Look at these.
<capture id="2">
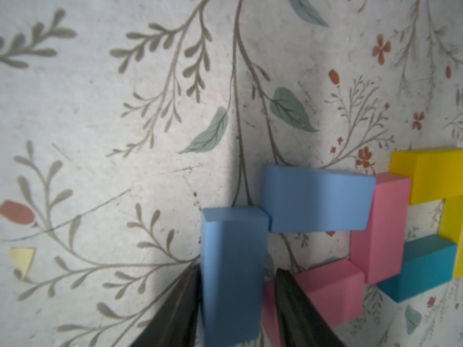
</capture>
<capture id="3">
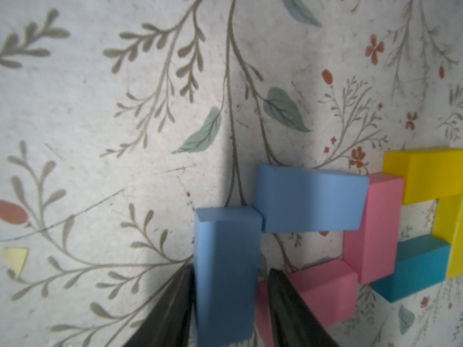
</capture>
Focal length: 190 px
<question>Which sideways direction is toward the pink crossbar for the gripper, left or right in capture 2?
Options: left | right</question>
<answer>right</answer>
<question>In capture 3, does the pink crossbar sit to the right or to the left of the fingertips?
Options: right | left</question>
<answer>right</answer>
